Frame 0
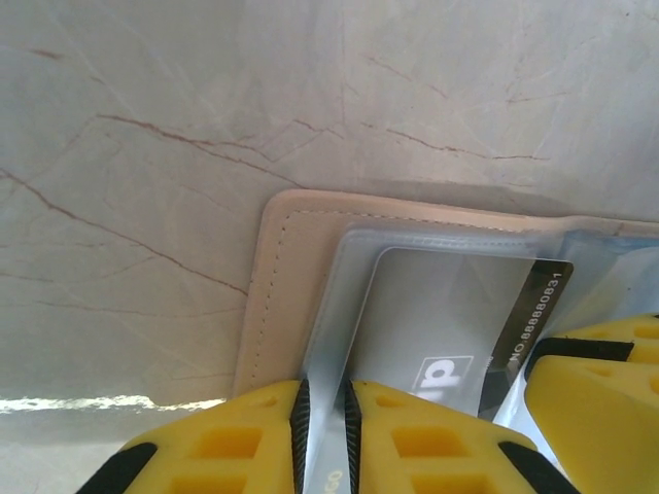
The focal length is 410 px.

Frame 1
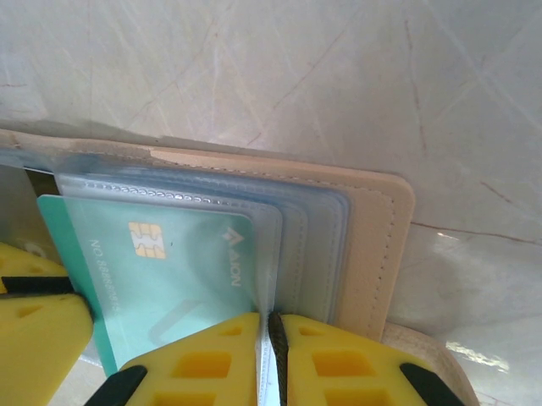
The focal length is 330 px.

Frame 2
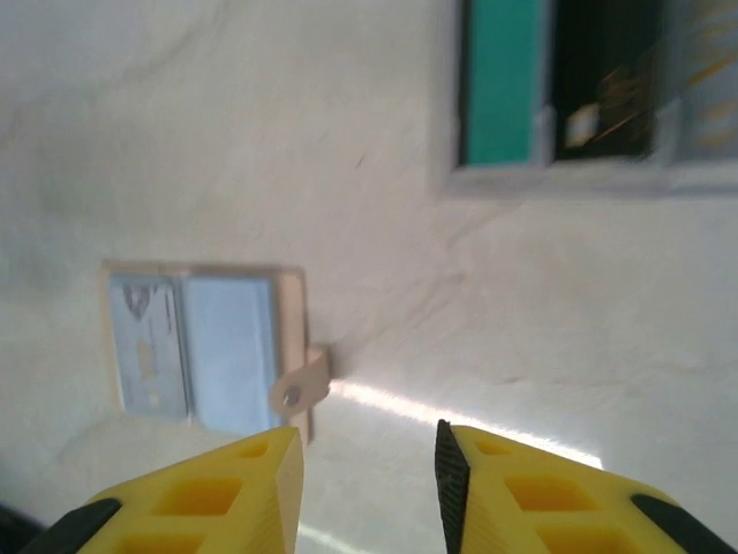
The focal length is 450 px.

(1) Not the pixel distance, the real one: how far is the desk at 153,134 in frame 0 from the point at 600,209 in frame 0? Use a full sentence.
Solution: The distance of the desk at 153,134 in frame 0 from the point at 600,209 in frame 0 is about 0.112 metres.
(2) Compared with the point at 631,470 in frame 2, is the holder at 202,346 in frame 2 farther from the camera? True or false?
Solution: True
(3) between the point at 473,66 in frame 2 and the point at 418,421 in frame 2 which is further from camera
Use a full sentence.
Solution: Between the point at 418,421 in frame 2 and the point at 473,66 in frame 2, the one that lies farther from the camera is the point at 418,421 in frame 2.
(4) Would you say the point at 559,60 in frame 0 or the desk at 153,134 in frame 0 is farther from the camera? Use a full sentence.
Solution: Measured from the camera, the farther of the point at 559,60 in frame 0 and the desk at 153,134 in frame 0 is the point at 559,60 in frame 0.
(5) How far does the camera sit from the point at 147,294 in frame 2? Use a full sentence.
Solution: In camera coordinates, the point at 147,294 in frame 2 has a depth of 0.284 metres.
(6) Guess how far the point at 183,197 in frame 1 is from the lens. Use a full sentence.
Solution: The z-distance from the camera to the point at 183,197 in frame 1 is 0.074 metres.
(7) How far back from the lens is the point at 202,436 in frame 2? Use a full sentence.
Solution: From the lens, the point at 202,436 in frame 2 is about 0.299 metres away.
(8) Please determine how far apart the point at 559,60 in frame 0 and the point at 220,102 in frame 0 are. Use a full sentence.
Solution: The point at 559,60 in frame 0 and the point at 220,102 in frame 0 sit about 0.068 metres from each other.
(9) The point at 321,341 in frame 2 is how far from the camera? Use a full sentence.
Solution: The distance from the camera to the point at 321,341 in frame 2 is 0.252 metres.
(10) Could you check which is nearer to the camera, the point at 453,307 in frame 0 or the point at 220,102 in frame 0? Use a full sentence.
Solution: Between the point at 220,102 in frame 0 and the point at 453,307 in frame 0, the nearer to the camera turns out to be the point at 220,102 in frame 0.
